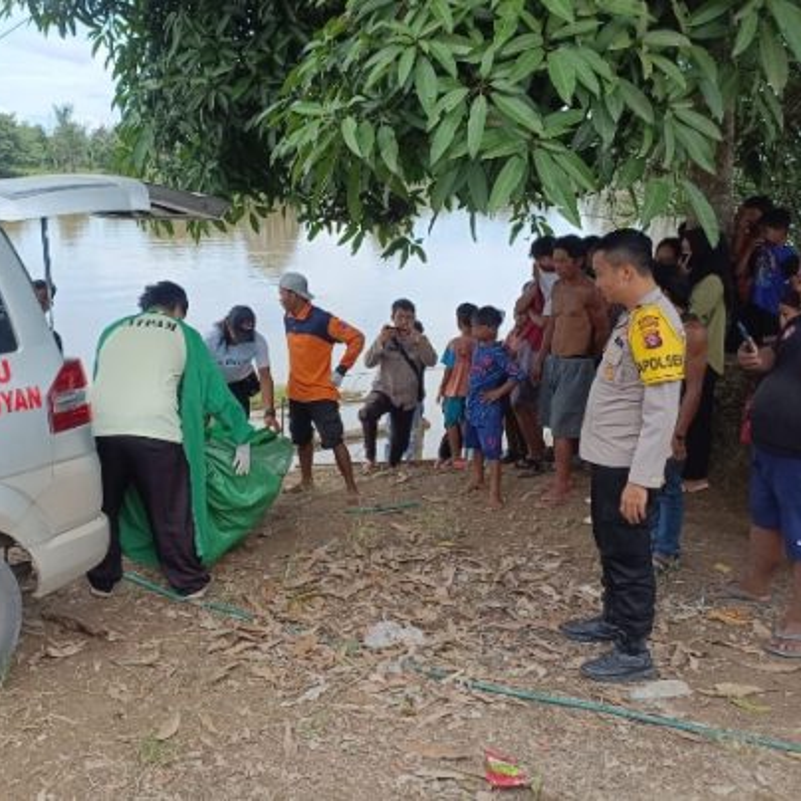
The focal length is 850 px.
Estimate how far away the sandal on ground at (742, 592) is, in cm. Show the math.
Opposite edges: (715, 595), (770, 599)
Actual size ~ 24.2 cm
Size in pixels = sqrt((770 - 715)**2 + (599 - 595)**2) = 55 px
Depth = focal length * actual size / size in pixels = 850 * 24.2 / 55 = 374.0 cm
